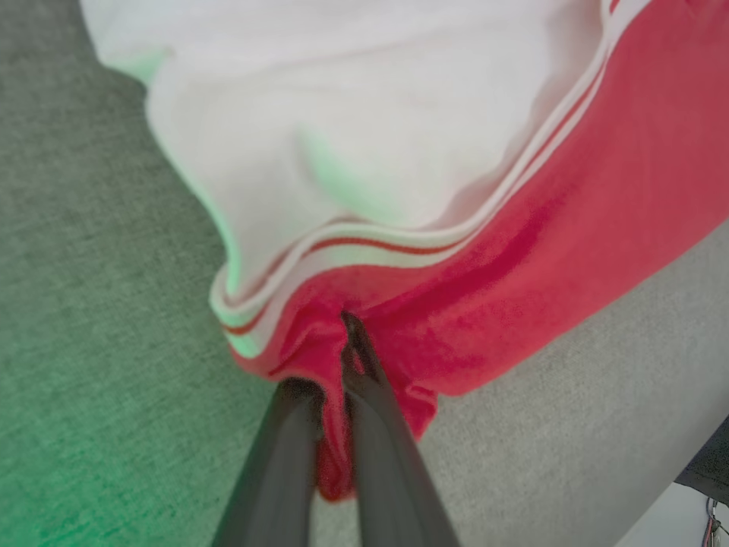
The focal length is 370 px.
Identify the one closer to the camera: pixel (30,524) or pixel (576,52). -> pixel (30,524)
Of pixel (479,468) and pixel (489,111), which one is farther from the camera? -> pixel (479,468)
So how far away from us is pixel (209,299) in this picture in cm? -> 7.9
depth check: pixel (415,74) beyond pixel (36,70)? Yes or no? -> Yes
